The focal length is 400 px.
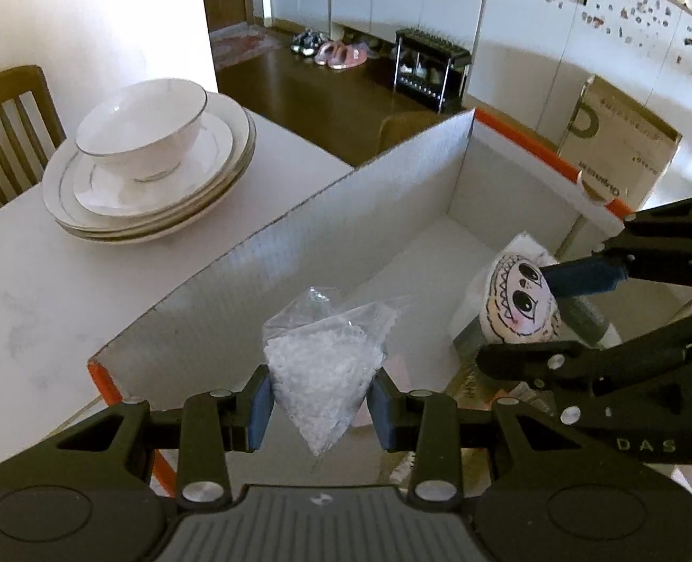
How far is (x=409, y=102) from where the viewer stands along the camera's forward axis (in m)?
1.857

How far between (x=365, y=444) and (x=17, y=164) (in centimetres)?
104.1

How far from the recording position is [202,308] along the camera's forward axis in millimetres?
171

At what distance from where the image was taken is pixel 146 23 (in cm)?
78.9

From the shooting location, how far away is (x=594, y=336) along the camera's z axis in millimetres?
203

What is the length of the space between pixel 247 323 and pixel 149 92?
0.240 metres

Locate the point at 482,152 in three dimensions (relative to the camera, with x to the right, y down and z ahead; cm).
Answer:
(9.9, -9.2, 26.5)

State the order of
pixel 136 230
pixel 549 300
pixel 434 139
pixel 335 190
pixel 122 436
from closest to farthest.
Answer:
1. pixel 122 436
2. pixel 549 300
3. pixel 335 190
4. pixel 434 139
5. pixel 136 230

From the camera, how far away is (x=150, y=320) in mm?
149

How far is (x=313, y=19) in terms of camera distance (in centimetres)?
218.2

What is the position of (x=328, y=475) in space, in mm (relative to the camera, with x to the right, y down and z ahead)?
(-9, 112, 210)

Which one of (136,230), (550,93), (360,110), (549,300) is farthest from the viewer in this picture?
(360,110)

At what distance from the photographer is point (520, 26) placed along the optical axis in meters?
1.325

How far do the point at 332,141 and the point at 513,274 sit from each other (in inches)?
62.45

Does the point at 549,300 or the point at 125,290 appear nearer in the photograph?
the point at 549,300

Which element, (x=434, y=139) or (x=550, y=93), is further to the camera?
(x=550, y=93)

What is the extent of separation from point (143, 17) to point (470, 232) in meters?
1.012

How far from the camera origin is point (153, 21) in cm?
80.0

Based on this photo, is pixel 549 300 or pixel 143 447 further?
pixel 549 300

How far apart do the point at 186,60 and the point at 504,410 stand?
1.210 metres

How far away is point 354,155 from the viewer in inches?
62.25

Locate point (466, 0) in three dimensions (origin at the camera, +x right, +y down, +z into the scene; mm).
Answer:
(570, -1269, 1418)

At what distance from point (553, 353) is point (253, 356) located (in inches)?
6.66
